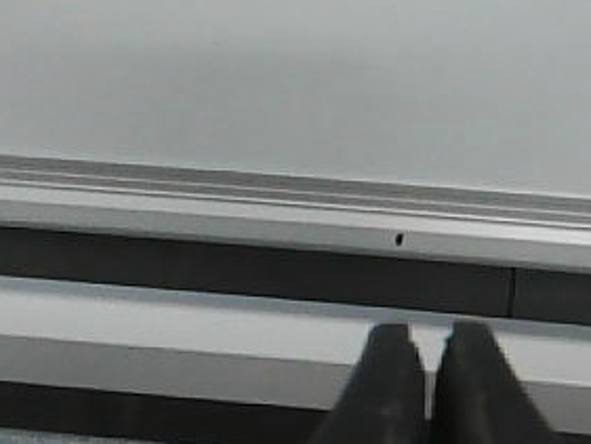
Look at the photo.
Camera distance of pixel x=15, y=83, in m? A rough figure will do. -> 0.23 metres from the camera.
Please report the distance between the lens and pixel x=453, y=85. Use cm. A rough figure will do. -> 21 centimetres from the camera.
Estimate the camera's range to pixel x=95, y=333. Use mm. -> It's 279 millimetres away.
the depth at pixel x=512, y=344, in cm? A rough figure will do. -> Maybe 26 centimetres.
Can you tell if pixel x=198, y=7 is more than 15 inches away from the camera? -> no
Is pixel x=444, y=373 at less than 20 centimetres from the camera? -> yes
